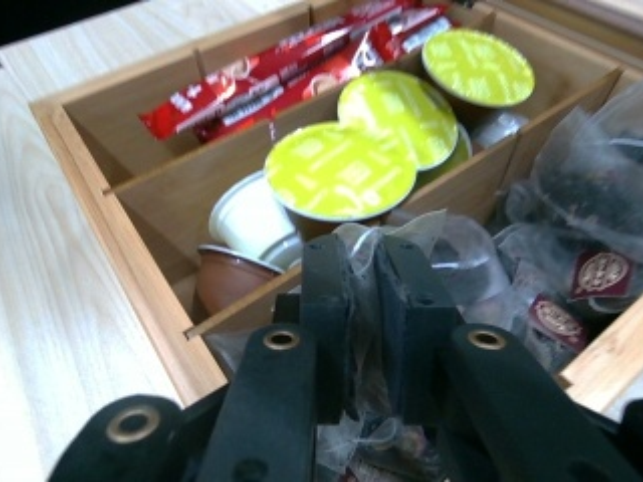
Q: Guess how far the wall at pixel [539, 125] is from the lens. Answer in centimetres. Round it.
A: The wall at pixel [539, 125] sits 17 cm from the camera.
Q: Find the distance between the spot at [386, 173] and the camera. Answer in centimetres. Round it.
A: Looking through the camera, the spot at [386, 173] is about 15 cm away.
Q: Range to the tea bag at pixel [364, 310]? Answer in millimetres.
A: The camera is separated from the tea bag at pixel [364, 310] by 91 mm.
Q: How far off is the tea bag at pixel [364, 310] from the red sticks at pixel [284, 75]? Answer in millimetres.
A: distance from the red sticks at pixel [284, 75] to the tea bag at pixel [364, 310] is roughly 145 mm
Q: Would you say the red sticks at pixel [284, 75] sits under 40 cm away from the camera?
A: Yes.
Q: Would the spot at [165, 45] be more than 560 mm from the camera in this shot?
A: No.
